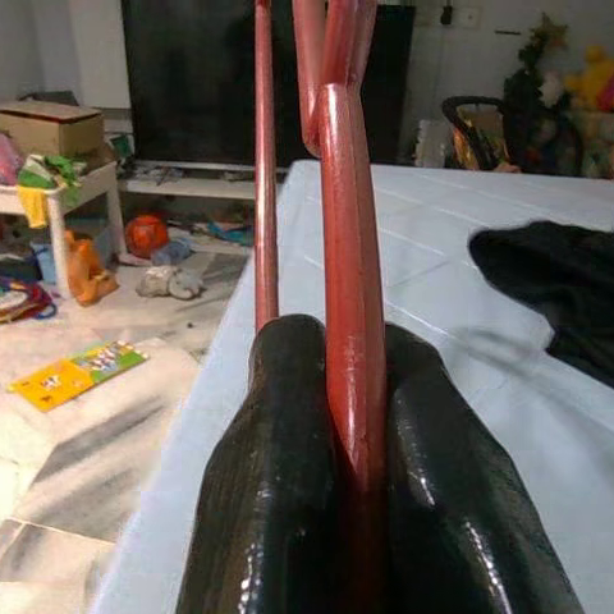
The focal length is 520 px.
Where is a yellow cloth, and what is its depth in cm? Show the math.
Position in the image: (32, 197)
Edge pixels: (29, 187), (43, 225)
Size in the image = sqrt((43 - 29)^2 + (225 - 187)^2) = 40 px
Actual size: about 12.3 cm
Depth = focal length * actual size / size in the image = 520 * 12.3 / 40 = 159.9 cm
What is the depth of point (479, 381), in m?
0.275
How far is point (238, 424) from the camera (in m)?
0.068
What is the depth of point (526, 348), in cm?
30.7
